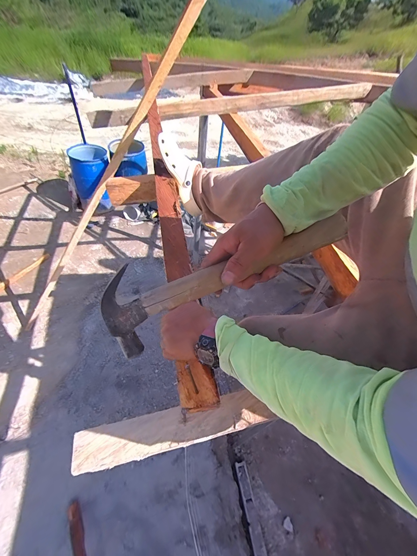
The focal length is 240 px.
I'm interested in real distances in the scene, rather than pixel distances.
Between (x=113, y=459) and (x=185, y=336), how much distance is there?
210 millimetres

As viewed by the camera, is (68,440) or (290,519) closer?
(68,440)

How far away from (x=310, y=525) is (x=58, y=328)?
102.26 inches

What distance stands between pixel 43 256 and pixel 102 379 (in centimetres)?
138.8

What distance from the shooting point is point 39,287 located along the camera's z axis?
2289 mm

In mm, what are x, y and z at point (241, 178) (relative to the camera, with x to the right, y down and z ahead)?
(87, -264, 639)

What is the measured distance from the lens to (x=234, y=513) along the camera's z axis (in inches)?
69.67

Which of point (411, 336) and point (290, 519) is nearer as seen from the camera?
point (411, 336)

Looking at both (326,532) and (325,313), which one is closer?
(325,313)

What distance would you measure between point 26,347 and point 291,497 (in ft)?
8.115

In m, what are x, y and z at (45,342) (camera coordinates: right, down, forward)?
(-1.377, 0.549, 2.028)

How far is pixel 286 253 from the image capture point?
329mm

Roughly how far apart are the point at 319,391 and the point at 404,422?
0.076 meters

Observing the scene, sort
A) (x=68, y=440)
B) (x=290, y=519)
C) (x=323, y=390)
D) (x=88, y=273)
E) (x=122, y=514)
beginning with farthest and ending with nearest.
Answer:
(x=88, y=273) > (x=290, y=519) > (x=68, y=440) > (x=122, y=514) > (x=323, y=390)

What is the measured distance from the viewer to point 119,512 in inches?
56.43

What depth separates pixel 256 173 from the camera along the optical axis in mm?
606

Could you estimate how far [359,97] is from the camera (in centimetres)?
147.8

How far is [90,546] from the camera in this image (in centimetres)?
142.0

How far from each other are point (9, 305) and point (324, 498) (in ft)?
10.032

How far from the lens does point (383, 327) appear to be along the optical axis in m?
0.339

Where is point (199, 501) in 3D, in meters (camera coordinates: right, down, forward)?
(-0.061, 1.562, 1.682)

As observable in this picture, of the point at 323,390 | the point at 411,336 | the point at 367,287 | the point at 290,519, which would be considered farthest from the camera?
the point at 290,519

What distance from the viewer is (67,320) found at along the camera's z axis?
2.228 meters
